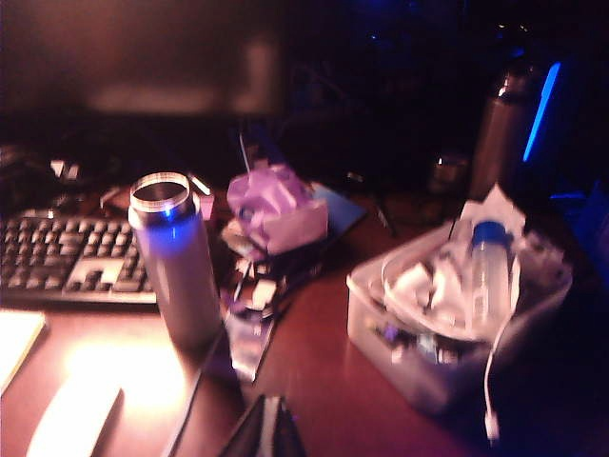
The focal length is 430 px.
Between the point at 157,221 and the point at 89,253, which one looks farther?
the point at 89,253

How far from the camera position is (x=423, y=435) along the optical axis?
426 millimetres

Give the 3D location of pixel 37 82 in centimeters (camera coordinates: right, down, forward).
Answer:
(-43.9, -23.5, 69.2)

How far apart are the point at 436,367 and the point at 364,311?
0.298ft

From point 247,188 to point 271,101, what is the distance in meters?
0.15

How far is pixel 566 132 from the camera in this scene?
95.5 cm

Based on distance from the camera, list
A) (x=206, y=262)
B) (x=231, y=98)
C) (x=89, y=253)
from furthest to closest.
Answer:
(x=231, y=98) > (x=89, y=253) > (x=206, y=262)

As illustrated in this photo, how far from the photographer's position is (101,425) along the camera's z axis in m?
0.42

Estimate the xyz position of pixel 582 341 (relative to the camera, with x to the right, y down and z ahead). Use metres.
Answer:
(0.318, 0.132, 0.511)

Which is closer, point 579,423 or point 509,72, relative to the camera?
point 579,423

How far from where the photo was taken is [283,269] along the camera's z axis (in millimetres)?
598

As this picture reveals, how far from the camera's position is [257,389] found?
0.47m

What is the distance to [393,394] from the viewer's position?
0.46 m

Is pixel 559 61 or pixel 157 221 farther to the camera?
pixel 559 61

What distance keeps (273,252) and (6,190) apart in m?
0.42

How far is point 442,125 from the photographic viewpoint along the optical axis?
972 millimetres

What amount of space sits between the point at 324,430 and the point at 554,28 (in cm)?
90.1

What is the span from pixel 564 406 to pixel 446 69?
745mm

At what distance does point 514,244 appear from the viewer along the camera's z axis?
0.50m

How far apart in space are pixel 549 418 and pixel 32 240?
0.68 m

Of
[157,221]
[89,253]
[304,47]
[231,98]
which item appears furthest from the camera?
[304,47]

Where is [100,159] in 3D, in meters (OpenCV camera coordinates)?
(-0.377, -0.125, 0.772)

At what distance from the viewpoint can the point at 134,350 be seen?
20.07 inches
